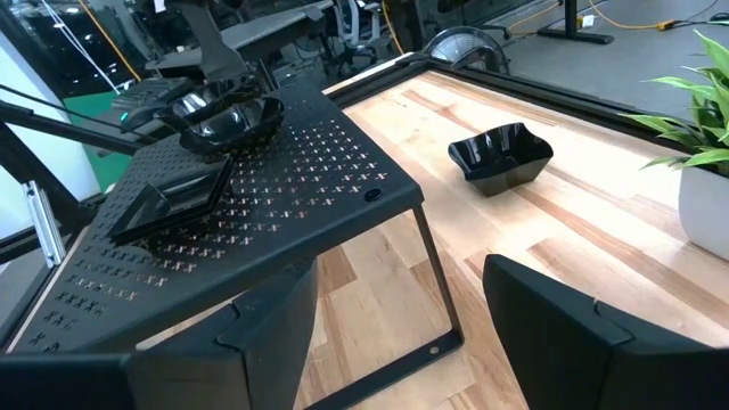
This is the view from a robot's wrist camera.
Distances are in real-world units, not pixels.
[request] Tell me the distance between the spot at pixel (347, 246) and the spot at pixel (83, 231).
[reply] 0.55 m.
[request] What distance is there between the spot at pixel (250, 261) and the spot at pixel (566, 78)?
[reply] 2.89 m.
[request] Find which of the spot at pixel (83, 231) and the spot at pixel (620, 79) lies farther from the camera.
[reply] The spot at pixel (620, 79).
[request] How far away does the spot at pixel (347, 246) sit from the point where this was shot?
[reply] 0.38 m.
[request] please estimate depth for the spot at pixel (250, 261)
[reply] 0.18 m.
